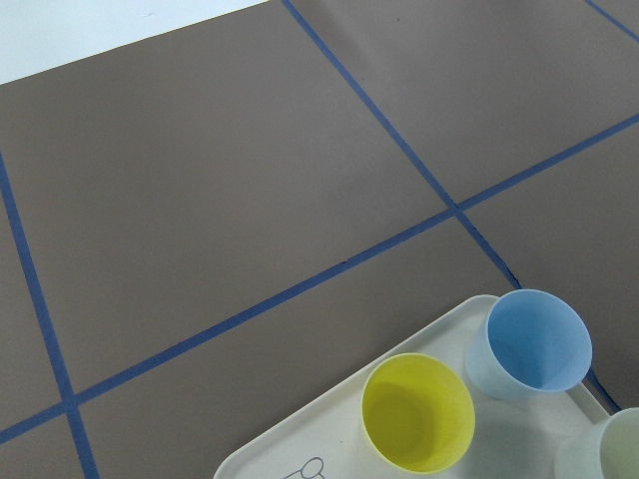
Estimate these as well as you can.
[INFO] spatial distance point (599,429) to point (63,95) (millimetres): 623
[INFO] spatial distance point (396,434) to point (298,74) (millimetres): 424
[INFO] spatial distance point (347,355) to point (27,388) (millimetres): 272
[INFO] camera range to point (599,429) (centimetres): 32.3
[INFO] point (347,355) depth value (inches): 16.2
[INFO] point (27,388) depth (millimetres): 388
